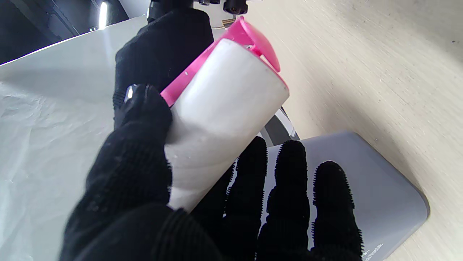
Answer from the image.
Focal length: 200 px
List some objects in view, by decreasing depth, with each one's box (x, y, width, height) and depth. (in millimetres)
- white sheet: [0, 17, 146, 244]; 723 mm
- gray plastic case: [262, 132, 167, 129]; 215 mm

